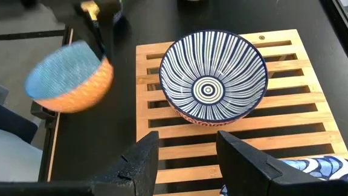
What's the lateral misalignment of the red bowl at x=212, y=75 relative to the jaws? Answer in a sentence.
The sideways correction needed to align the end effector with the red bowl at x=212, y=75 is 3.9 cm to the right.

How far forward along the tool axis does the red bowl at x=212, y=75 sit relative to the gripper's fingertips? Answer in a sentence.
Moving straight along its axis, the tool tip reaches the level of the red bowl at x=212, y=75 after 16.2 cm.

